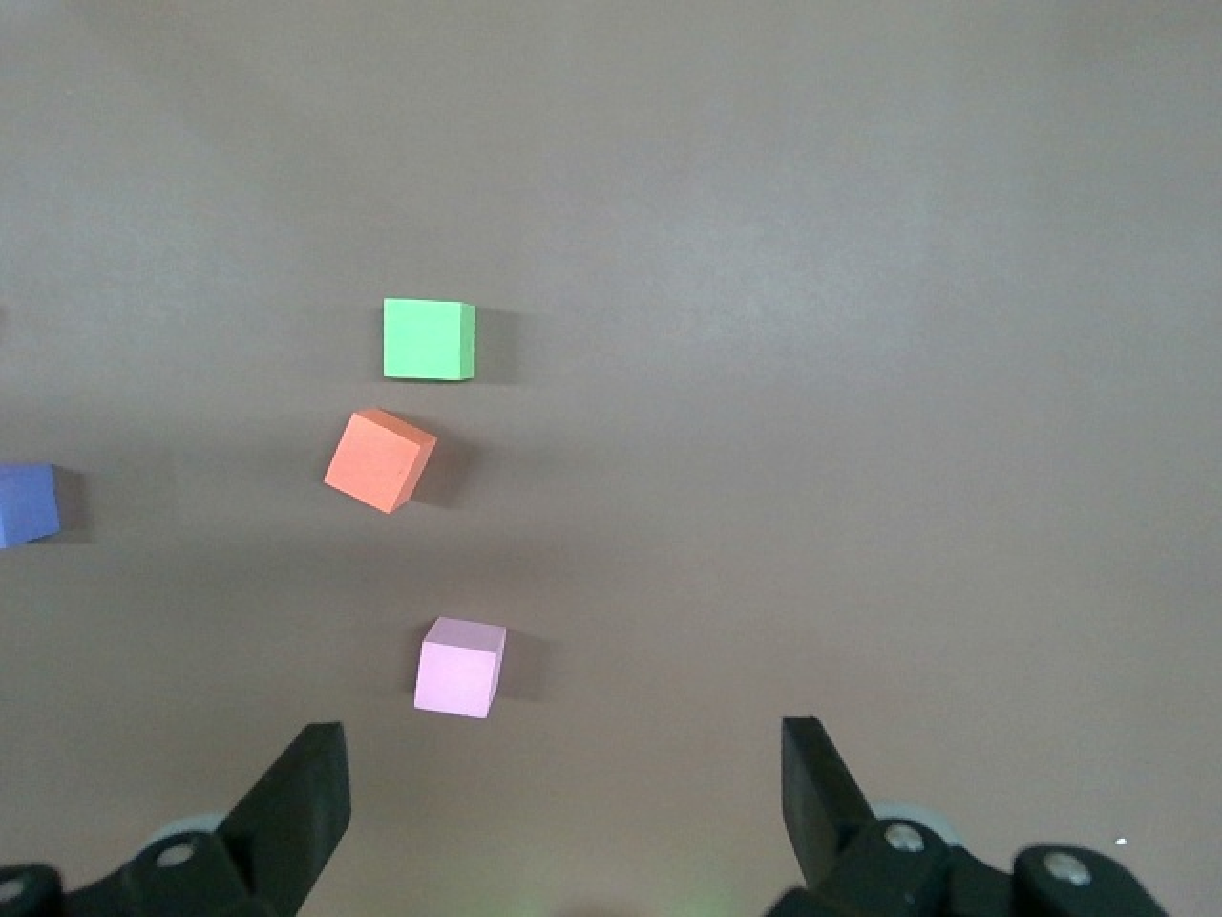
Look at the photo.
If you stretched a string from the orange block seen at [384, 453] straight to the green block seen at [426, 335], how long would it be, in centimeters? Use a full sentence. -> The estimated distance from the green block seen at [426, 335] to the orange block seen at [384, 453] is 10.0 cm.
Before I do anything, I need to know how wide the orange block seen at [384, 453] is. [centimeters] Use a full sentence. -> Edge to edge, the orange block seen at [384, 453] spans 6.8 cm.
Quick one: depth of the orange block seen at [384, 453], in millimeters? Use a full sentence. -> The distance from the camera to the orange block seen at [384, 453] is 585 mm.
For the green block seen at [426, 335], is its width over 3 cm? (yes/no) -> yes
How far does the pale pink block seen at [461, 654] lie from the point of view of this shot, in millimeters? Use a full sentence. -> From the lens, the pale pink block seen at [461, 654] is about 608 mm away.
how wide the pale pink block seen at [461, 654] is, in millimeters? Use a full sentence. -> The breadth of the pale pink block seen at [461, 654] is about 67 mm.
